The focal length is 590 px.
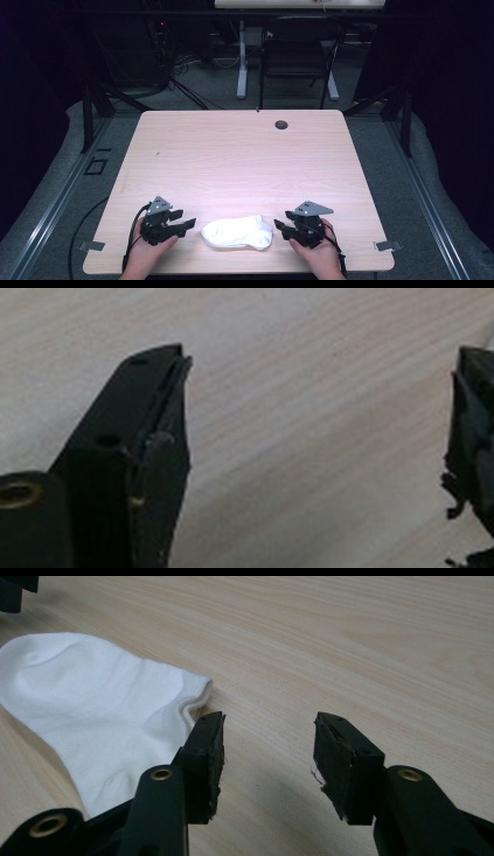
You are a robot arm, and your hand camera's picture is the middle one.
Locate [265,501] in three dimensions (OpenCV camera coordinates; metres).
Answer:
(0.004, 0.015, 0.129)

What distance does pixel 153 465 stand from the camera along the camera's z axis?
0.077m

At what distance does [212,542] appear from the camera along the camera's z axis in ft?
0.407

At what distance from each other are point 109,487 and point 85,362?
0.070 meters

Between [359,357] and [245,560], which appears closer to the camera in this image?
[245,560]

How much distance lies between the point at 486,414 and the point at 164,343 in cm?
7.9

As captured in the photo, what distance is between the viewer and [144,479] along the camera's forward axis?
0.243ft

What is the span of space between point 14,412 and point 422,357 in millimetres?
98

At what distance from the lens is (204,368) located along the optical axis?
13.9 cm

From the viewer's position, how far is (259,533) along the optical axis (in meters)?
0.126

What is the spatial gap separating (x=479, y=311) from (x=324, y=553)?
81mm

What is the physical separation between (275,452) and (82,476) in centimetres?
6.7

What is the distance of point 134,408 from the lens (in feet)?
0.261

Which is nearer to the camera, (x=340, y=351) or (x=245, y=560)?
(x=245, y=560)

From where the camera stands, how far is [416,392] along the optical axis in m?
0.144

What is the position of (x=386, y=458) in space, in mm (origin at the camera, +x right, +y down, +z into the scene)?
(32, 7, 136)

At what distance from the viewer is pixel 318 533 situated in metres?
0.128

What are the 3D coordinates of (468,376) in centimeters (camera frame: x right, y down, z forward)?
(3.6, -0.8, 9.3)

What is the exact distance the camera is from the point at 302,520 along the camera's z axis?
0.128 m
